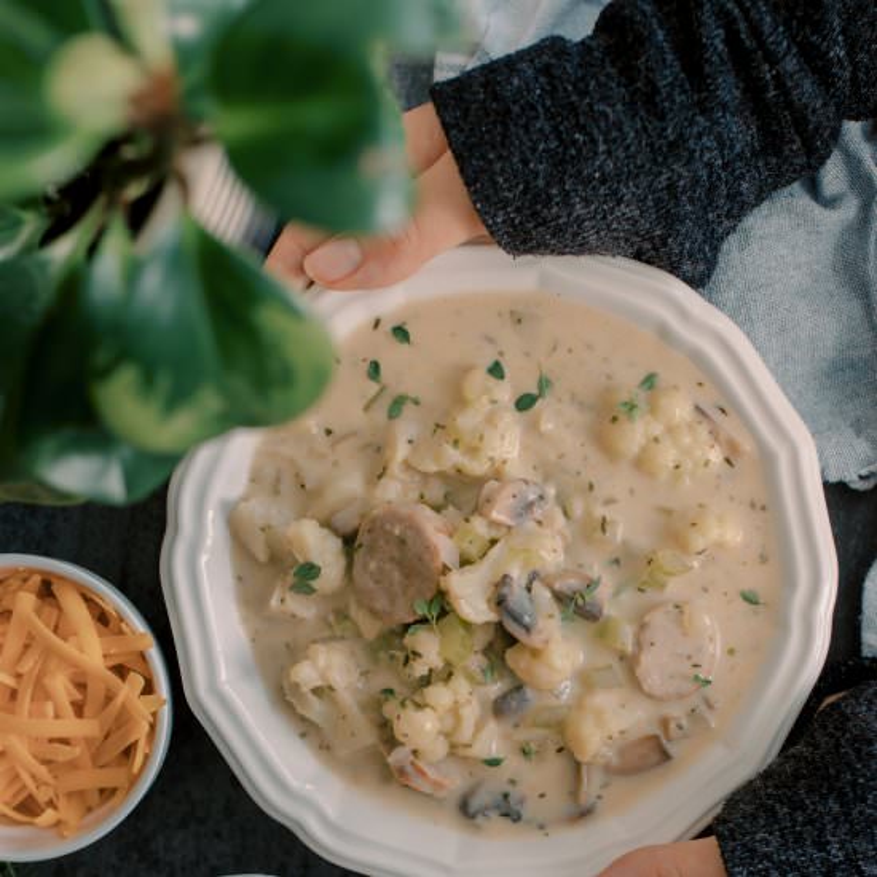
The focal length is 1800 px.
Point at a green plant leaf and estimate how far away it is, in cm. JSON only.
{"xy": [196, 342], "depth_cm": 38.4}
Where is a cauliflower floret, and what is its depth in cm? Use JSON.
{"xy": [498, 563], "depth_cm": 59.9}
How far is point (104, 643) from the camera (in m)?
0.616
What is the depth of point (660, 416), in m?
0.608
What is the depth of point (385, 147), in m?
0.366
